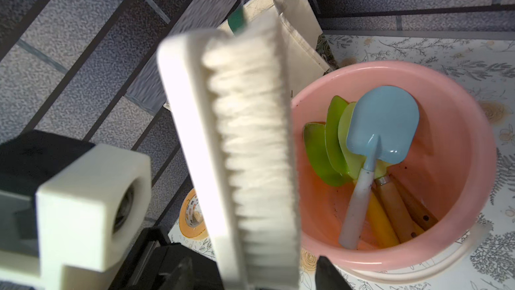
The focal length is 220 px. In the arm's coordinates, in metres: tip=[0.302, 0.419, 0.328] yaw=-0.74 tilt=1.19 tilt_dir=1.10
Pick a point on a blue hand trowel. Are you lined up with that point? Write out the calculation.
Blue hand trowel: at (381, 128)
Where the gripper would land if lowered straight down: (253, 270)
Error right in the image ≈ 0.075 m
Error up in the image ≈ 0.162 m
Image right, in the arm's axes = (cos(yaw), sin(yaw)) = (cos(-0.74), sin(-0.74)) = (0.738, -0.674)
Image up, in the arm's axes = (-sin(yaw), cos(yaw)) = (0.674, 0.738)
Move = error right × image right + error up × image up = 0.075 × (0.738, -0.674) + 0.162 × (0.674, 0.738) = (0.165, 0.069) m
Goal = tip + move = (0.302, 0.419) + (0.165, 0.069) = (0.467, 0.488) m
Distance to move = √(0.165² + 0.069²) = 0.179 m
Lined up (within 0.02 m)? 0.179 ≥ 0.02, so no
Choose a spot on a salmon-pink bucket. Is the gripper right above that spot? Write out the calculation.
Salmon-pink bucket: at (487, 149)
Where the gripper would land if lowered straight down: (253, 270)
Error right in the image ≈ 0.133 m
Error up in the image ≈ 0.085 m
Image right, in the arm's axes = (cos(yaw), sin(yaw)) = (cos(-0.74), sin(-0.74)) = (0.738, -0.674)
Image up, in the arm's axes = (-sin(yaw), cos(yaw)) = (0.674, 0.738)
Move = error right × image right + error up × image up = 0.133 × (0.738, -0.674) + 0.085 × (0.674, 0.738) = (0.155, -0.027) m
Goal = tip + move = (0.302, 0.419) + (0.155, -0.027) = (0.457, 0.392) m
Distance to move = √(0.155² + (-0.027)²) = 0.157 m
Lined up (within 0.02 m)? 0.157 ≥ 0.02, so no
